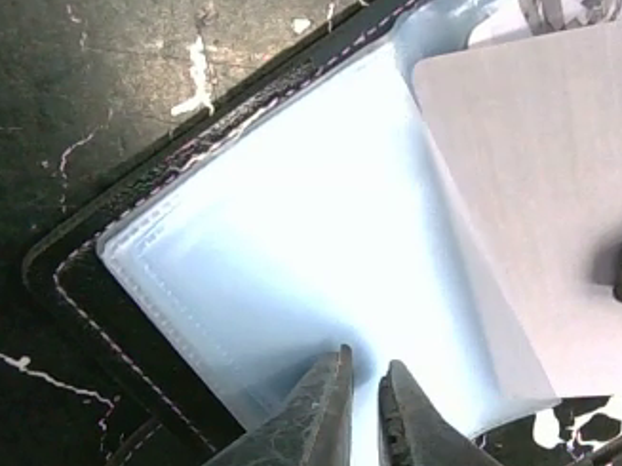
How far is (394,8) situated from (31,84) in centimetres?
6.0

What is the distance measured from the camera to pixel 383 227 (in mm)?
140

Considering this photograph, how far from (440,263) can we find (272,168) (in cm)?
4.1

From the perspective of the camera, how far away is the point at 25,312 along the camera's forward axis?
0.124 meters

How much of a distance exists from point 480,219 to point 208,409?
0.208ft

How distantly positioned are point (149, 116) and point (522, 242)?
0.235ft

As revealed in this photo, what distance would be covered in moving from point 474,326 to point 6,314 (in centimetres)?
9.0

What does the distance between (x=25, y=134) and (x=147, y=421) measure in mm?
57

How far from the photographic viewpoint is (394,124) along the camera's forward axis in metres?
0.134

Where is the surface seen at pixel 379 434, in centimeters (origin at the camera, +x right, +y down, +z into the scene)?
(1.4, 4.1, 14.8)

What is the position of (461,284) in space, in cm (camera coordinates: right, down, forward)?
(3.1, 1.1, 15.1)

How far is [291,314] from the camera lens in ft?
0.460

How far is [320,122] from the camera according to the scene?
0.424ft

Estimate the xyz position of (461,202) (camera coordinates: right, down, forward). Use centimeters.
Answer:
(2.9, -0.6, 14.1)

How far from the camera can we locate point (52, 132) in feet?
0.380

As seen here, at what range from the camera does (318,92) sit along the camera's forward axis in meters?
0.128

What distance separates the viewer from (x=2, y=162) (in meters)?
0.114

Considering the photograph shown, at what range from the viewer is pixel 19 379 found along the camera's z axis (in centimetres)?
12.7
